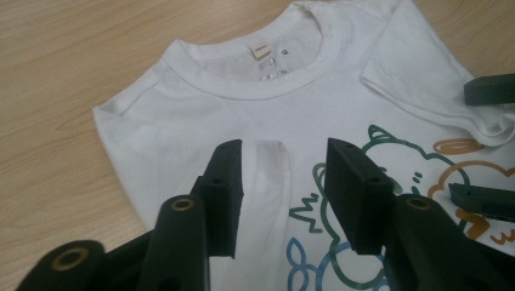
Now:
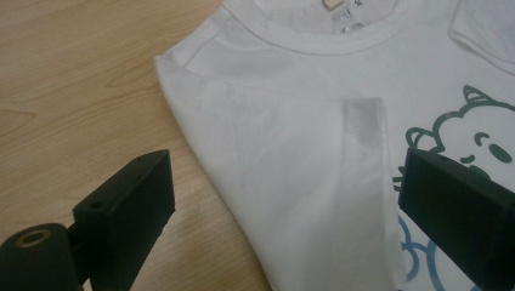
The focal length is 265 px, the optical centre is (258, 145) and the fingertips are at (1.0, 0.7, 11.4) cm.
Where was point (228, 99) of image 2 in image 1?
[156, 141]
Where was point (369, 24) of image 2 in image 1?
[290, 72]
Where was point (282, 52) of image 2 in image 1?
[211, 98]
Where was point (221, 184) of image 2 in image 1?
[142, 214]
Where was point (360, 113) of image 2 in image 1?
[268, 153]
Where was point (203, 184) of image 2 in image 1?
[128, 214]
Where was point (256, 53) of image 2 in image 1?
[188, 100]
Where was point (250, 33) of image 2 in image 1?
[185, 82]
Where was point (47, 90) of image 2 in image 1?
[5, 133]
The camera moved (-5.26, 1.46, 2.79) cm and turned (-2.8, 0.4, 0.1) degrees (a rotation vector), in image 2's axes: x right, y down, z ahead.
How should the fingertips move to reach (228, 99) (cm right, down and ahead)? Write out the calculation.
In image 1: (156, 141)
Lens distortion: small
Without the rotation = (156, 141) rotated by (2.8, -0.4, -0.1) degrees = (154, 128)
Disparity in x = 154 - 228 = -74 px
Pixels from centre = 154 - 258 = -104 px
Depth = (focal length * move right - pixels from centre * move ahead) / disparity = (265 * (-5.26) - (-104) * 2.79) / (-74) = (-1393.9 - (-290.16)) / (-74) = -1103.74 / (-74) = 14.9 cm
Right of the camera = (x - centre x) * depth / focal length = (228 - 258) * 14.9 / 265 = -1.7 cm
Down from the camera = (y - centre y) * depth / focal length = (99 - 145) * 14.9 / 265 = -2.6 cm
From the fingertips = (right, down, depth) - fingertips = (-1.7, -2.6, 14.9) - (1.0, 0.7, 11.4) = (-2.7, -3.3, 3.5) cm
Is that point where the fingertips would close? no
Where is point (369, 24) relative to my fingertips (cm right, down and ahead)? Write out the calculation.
In image 1: (290, 72)
Lens distortion: small
Without the rotation = (290, 72) rotated by (2.8, -0.4, -0.1) degrees = (288, 58)
Disparity in x = 288 - 369 = -81 px
Pixels from centre = 288 - 258 = 30 px
Depth = (focal length * move right - pixels from centre * move ahead) / disparity = (265 * (-5.26) - 30 * 2.79) / (-81) = (-1393.9 - 83.7) / (-81) = -1477.6 / (-81) = 18.2 cm
Right of the camera ≈ 7.7 cm
Down from the camera ≈ -8.4 cm
From the fingertips = (right, down, depth) - fingertips = (7.7, -8.4, 18.2) - (1.0, 0.7, 11.4) = (6.7, -9.1, 6.8) cm
Is that point where the fingertips would close? no
